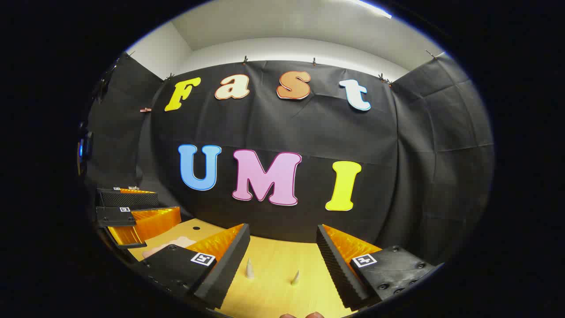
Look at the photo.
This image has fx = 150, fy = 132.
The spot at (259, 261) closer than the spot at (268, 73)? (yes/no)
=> Yes.
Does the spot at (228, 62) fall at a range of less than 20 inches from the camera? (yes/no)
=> No.
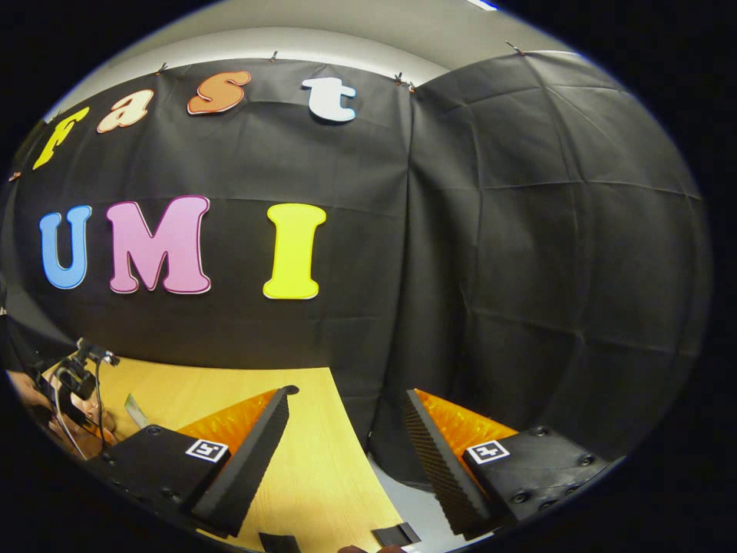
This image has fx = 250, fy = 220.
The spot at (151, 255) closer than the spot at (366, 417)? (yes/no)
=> Yes.
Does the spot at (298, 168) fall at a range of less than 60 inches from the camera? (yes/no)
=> Yes.
